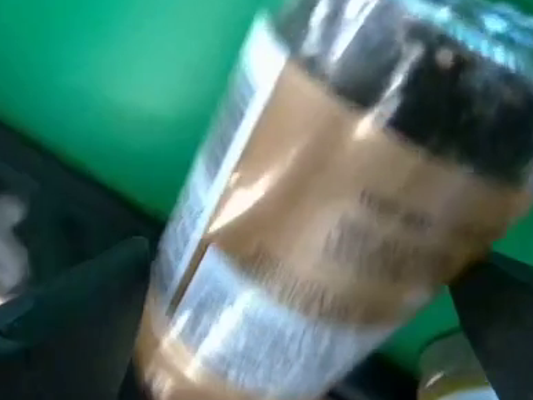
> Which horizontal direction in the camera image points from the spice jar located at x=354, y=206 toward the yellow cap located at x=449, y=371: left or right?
right
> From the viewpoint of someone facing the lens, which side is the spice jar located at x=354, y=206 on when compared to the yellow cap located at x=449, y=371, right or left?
right
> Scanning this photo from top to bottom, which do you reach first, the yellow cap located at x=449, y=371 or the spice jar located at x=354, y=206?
the spice jar
